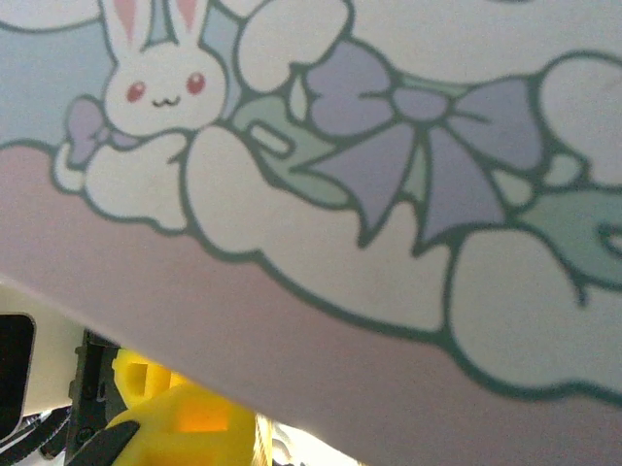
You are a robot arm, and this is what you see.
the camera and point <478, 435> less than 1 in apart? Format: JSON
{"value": false}
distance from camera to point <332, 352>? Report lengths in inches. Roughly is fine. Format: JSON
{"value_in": 2}
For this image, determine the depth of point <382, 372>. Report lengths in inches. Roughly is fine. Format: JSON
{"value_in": 2}
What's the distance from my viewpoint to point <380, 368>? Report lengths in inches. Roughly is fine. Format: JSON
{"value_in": 2}
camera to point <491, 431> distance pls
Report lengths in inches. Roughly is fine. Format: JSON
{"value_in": 2}
